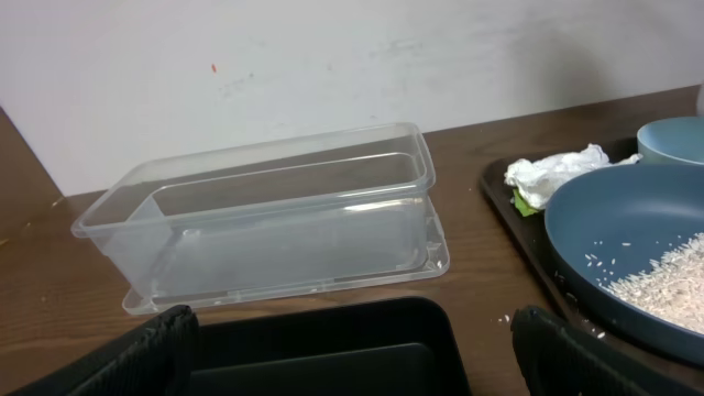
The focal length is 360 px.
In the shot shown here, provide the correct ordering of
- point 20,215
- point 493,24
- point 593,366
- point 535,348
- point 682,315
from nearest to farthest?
point 593,366 → point 535,348 → point 682,315 → point 493,24 → point 20,215

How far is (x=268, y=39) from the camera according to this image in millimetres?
525

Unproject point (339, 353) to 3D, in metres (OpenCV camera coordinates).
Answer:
(-0.012, 0.118, 0.271)

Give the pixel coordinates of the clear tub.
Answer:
[276,221]

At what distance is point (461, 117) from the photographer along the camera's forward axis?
599 mm

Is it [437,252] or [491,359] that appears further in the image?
[437,252]

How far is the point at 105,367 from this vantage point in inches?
2.56

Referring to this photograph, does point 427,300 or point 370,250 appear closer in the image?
point 427,300

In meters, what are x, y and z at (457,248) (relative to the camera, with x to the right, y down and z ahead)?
(0.101, 0.049, 0.355)

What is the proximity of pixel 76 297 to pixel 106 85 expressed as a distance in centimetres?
33.5

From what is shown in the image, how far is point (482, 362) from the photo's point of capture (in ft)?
0.818

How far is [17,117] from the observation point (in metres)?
0.568

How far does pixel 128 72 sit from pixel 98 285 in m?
0.327

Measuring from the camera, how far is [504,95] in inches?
22.95

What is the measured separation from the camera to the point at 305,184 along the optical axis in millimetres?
412

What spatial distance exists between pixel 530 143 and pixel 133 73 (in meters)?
0.602

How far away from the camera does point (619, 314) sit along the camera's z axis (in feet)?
0.738

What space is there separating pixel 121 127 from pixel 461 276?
57.7 cm
